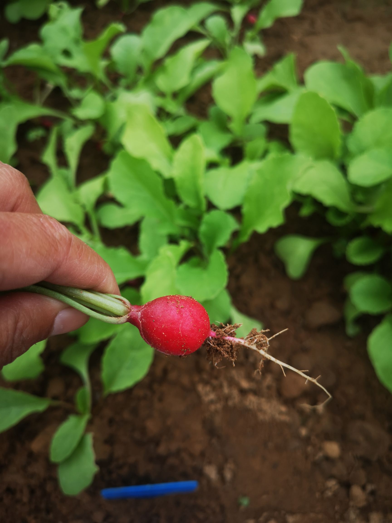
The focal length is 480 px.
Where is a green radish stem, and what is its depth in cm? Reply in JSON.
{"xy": [86, 301], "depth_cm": 12.9}
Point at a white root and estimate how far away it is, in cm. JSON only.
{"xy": [283, 364], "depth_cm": 14.2}
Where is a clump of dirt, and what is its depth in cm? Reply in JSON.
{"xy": [233, 343], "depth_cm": 14.4}
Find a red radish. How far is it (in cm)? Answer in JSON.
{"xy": [169, 325], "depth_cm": 13.4}
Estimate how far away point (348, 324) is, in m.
0.199
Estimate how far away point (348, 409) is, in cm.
18.5
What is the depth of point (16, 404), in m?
0.180
